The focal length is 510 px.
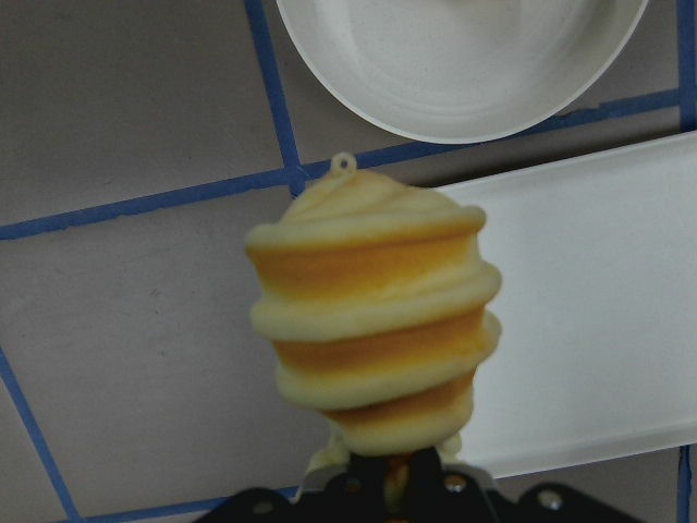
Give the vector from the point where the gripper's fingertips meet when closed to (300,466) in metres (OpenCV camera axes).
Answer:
(-0.051, 0.100, 0.228)

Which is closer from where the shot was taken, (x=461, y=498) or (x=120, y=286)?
(x=461, y=498)

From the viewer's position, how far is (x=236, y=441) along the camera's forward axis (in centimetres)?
38.1

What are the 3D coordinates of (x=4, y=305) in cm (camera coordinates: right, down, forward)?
(-23.9, 3.1, 34.9)

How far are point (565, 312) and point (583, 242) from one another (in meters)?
0.049

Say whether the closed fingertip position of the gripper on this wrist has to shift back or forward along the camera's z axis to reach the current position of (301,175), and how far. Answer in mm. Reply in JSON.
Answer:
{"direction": "forward", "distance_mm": 157}

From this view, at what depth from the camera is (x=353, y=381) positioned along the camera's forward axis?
0.107 meters

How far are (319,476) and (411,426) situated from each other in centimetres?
3.0

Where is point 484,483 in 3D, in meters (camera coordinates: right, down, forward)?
(0.031, 0.052, 0.118)

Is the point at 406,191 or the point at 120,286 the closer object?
the point at 406,191

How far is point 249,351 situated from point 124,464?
5.65 inches

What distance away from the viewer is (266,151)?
0.313 metres

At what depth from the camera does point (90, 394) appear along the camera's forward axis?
14.59 inches

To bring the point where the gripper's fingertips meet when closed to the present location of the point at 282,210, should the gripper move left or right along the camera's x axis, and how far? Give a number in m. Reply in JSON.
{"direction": "left", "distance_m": 0.055}

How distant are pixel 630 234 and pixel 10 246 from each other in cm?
40.4

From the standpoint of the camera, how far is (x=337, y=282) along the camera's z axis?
10.5 centimetres

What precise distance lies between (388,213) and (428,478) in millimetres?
63

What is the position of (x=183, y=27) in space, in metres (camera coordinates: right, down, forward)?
(-0.096, -0.135, 0.291)

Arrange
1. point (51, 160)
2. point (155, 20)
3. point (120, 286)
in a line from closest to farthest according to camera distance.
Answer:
point (155, 20), point (51, 160), point (120, 286)

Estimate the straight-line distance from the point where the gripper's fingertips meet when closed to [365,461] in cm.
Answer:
3.5

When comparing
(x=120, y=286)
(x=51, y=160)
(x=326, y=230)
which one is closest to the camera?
(x=326, y=230)

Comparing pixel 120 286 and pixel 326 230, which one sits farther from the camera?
pixel 120 286

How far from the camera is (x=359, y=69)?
29.0 centimetres

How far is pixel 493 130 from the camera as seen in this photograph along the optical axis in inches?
11.13

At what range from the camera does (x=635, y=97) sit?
11.74 inches

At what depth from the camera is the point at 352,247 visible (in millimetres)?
103

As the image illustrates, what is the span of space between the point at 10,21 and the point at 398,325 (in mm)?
318
